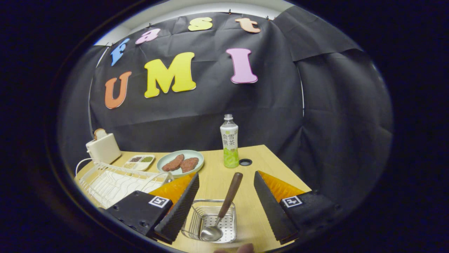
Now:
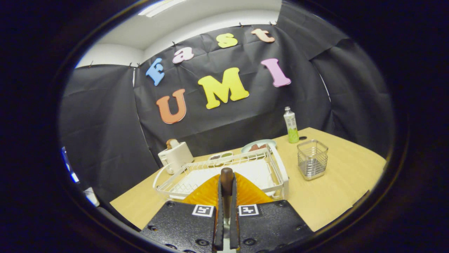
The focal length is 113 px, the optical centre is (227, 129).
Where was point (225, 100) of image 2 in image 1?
[165, 90]
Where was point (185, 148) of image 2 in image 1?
[112, 141]
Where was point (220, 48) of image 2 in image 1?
[187, 31]
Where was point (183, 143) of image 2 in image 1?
[110, 135]
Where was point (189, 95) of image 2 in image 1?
[133, 79]
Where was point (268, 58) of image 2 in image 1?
[239, 48]
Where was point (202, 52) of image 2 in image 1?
[167, 34]
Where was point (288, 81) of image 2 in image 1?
[253, 79]
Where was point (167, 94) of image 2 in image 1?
[116, 75]
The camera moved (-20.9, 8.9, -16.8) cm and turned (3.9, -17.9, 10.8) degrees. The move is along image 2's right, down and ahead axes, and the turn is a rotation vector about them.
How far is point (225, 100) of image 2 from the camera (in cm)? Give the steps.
Same point in image 1: (165, 90)
Lens distortion: too large to triangulate
Estimated depth ≈ 85.6 cm
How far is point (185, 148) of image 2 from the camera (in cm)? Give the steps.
Same point in image 1: (112, 141)
Lens distortion: too large to triangulate
Estimated depth ≈ 68.6 cm
